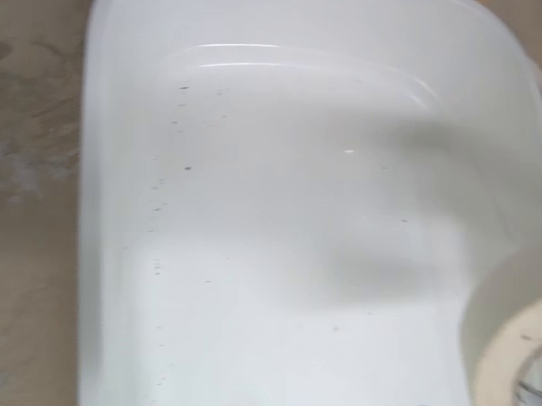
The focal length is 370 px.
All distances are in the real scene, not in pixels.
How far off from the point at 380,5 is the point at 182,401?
11.08 inches

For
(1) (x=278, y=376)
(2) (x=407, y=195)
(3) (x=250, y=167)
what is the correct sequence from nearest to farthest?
1. (1) (x=278, y=376)
2. (3) (x=250, y=167)
3. (2) (x=407, y=195)

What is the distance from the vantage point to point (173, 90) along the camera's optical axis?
275 millimetres

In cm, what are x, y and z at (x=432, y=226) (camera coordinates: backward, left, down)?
(-32.2, -14.6, 2.0)

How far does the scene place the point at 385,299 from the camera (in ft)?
0.96

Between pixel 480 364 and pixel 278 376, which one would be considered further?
pixel 278 376

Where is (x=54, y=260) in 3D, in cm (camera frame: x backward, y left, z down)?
(-23.3, 13.1, 3.3)

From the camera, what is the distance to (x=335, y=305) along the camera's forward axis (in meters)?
0.28

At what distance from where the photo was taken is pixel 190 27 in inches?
10.01

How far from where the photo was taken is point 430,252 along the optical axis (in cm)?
31.5

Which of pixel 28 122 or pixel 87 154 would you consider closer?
pixel 87 154

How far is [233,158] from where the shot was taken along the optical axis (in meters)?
0.28

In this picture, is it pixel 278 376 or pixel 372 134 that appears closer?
pixel 278 376

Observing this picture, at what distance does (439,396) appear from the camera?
0.946 ft

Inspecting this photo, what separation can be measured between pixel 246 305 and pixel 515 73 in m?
0.26

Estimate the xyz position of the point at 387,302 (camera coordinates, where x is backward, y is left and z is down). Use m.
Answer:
(-0.292, -0.095, 0.076)

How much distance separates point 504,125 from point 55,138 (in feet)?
1.08

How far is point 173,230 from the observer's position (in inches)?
10.00

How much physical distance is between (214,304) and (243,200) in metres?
0.07

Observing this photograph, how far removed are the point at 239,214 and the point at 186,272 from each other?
53mm

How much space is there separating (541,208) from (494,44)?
121 mm

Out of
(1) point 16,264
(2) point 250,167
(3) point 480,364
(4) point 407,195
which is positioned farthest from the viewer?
(4) point 407,195

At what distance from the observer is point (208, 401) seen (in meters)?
0.24
